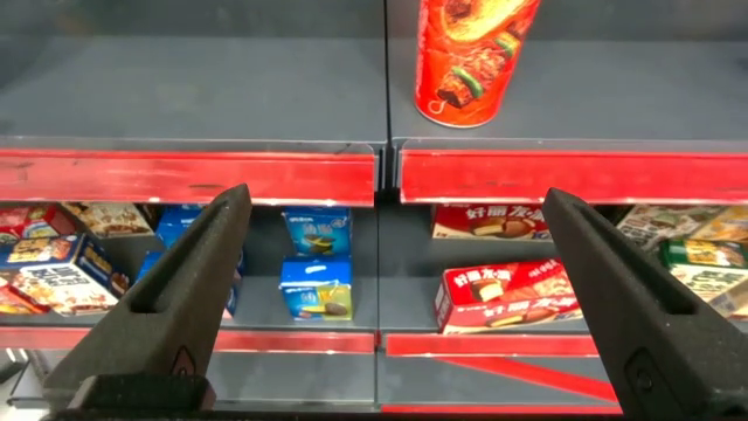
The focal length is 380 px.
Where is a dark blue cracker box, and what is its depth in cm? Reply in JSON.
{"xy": [316, 276], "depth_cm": 49.4}
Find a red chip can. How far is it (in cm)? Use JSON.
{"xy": [471, 29], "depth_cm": 22.2}
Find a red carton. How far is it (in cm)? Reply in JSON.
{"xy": [492, 296], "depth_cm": 51.0}
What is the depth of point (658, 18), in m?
0.37
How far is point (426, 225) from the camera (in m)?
0.67
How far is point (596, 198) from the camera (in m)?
0.29
